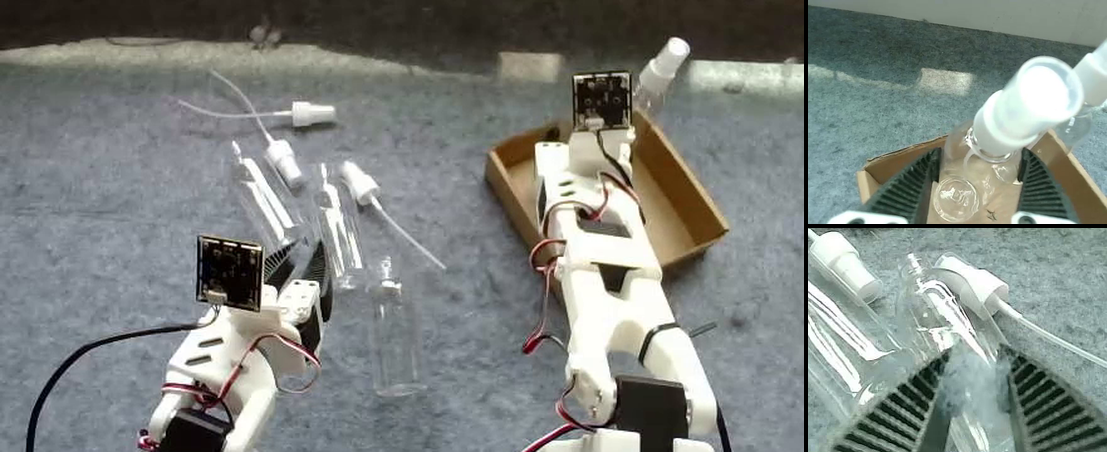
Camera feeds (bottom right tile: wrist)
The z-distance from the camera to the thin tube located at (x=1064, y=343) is 22.2 centimetres.
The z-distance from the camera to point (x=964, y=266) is 24.3 centimetres.
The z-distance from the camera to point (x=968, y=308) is 23.8 centimetres.
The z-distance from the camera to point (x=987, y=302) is 23.1 centimetres.
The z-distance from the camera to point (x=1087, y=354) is 22.0 centimetres.
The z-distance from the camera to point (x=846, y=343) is 22.4 centimetres.
